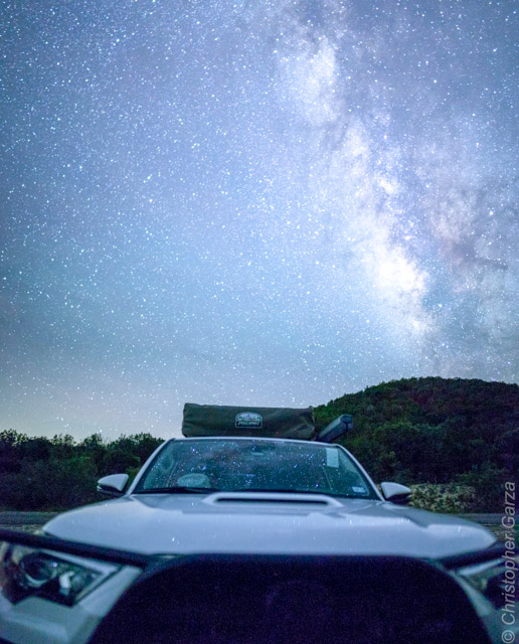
> Give me the depth of the hood scoop at column 272, row 498. Use feet.
12 ft.
> Compare the windshield at column 253, row 469 with the suv hood at column 269, row 524: which one is closer to the camera?
The suv hood.
> Under 8 ft from the camera, the spot at pixel column 187, row 452? Answer yes or no.
No.
> Tell me which of the spot at pixel column 304, row 470 and the spot at pixel column 291, row 424 sits nearer to the lens.
The spot at pixel column 304, row 470.
> Tell me how far into the scene the spot at pixel column 360, row 479 sits, measured from the camera. Use feet.
15 ft.
> Find the distance between the hood scoop at column 272, row 498 and the suv hood at column 269, row 524. Use feet.
2 ft.
> How much is the distance from the spot at pixel column 291, row 424 to the windshield at column 253, row 469? Use feet.
6 ft.
